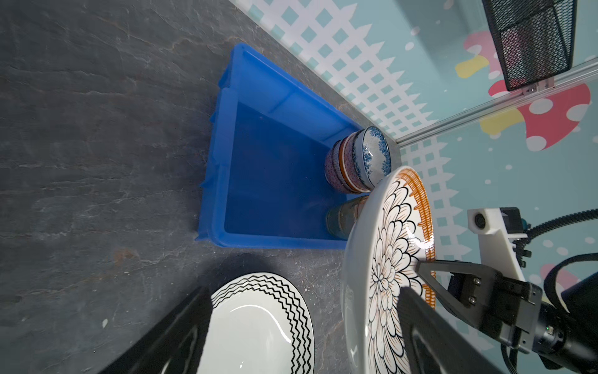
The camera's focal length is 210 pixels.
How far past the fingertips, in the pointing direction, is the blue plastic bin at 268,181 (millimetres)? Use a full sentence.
The remaining forward travel before the fingers are even with the blue plastic bin at 268,181 is 267 mm.
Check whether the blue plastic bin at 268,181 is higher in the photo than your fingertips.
Yes.
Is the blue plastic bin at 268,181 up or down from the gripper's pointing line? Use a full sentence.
For pointing at the blue plastic bin at 268,181, the required vertical shift in the gripper frame is down.
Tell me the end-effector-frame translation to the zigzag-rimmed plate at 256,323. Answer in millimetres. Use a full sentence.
The hand-frame displacement from the fingertips to the zigzag-rimmed plate at 256,323 is 62 mm to the left, 205 mm down and 114 mm forward.
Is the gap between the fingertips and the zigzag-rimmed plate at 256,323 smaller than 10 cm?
No.
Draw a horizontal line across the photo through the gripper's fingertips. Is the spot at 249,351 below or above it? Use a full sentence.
The spot at 249,351 appears below the gripper's fingertips in the photo.
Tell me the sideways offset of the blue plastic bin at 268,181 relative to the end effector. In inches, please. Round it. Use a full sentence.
Seen from the wrist camera, the blue plastic bin at 268,181 is offset from the fingertips by 2 in to the left.
